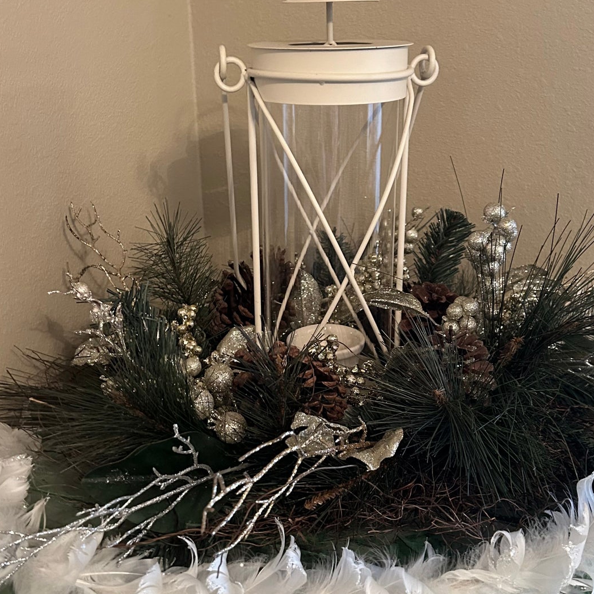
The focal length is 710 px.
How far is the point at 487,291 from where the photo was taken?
679mm

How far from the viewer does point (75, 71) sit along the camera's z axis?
2.66 feet

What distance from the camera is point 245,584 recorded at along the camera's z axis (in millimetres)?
518

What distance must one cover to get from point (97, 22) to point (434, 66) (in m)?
0.42

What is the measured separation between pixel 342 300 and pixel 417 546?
260 mm

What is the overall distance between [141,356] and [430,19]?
564 millimetres

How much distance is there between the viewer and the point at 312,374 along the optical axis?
0.61 m

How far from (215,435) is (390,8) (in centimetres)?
59

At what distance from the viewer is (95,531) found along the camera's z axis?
1.71ft

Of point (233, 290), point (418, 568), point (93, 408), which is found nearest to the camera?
point (418, 568)

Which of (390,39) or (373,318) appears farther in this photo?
(390,39)

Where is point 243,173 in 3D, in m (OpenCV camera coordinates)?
(-0.08, -0.18, 1.03)

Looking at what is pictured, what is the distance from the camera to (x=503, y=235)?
0.72 m

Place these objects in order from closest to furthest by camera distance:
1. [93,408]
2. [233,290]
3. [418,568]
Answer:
1. [418,568]
2. [93,408]
3. [233,290]

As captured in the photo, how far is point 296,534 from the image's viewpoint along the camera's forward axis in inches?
22.1

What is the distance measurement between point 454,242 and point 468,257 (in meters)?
0.07

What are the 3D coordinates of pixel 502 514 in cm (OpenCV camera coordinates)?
(17, 18, 58)

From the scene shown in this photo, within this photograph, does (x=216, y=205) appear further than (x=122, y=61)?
Yes

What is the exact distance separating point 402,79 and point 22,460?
1.54ft

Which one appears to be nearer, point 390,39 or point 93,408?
point 93,408

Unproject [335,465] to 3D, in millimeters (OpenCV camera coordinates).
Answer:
(33, 144, 598)

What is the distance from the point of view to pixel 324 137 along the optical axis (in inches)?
26.2

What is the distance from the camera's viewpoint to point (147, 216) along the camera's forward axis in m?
0.97
